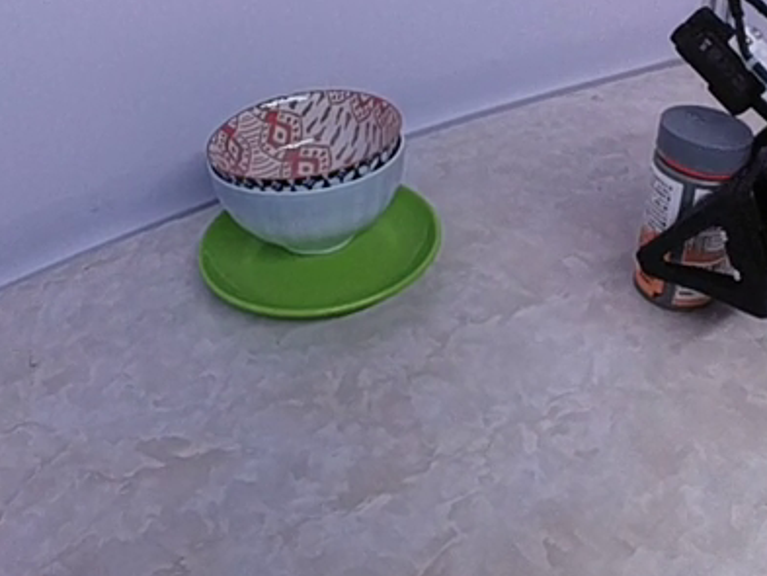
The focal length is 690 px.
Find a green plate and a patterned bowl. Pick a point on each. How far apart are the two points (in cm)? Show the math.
Green plate: pixel (254, 274), depth ≈ 41.5 cm
Patterned bowl: pixel (315, 137), depth ≈ 45.1 cm
Offset in the image plane ≈ 10.1 cm
Depth offset = 45.1 − 41.5 = 3.6 cm
Distance = √(offset in the image plane² + depth offset²) = √(10.1² + 3.6²) = 10.7 cm
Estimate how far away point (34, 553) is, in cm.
28.2
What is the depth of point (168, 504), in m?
0.302
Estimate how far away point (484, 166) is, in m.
0.512
